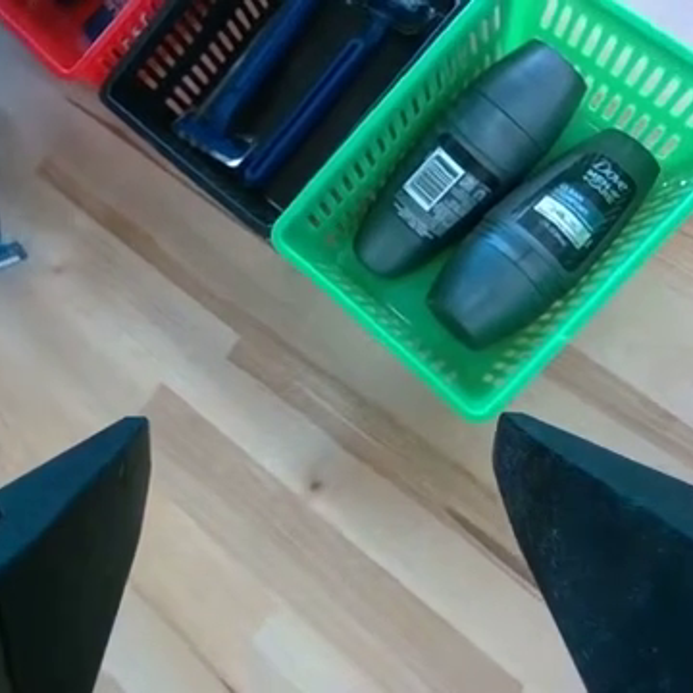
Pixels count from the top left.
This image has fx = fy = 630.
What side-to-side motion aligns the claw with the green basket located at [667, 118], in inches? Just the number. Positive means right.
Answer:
5.7
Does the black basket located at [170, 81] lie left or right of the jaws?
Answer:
left
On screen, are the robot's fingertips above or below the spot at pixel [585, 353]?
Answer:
below
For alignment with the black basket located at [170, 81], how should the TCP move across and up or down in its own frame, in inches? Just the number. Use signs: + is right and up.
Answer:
-2.5, 2.7
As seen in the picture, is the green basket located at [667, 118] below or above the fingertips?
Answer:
above
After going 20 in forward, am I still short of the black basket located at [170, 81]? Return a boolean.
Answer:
false
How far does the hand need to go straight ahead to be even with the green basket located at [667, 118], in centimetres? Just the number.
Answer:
16.8
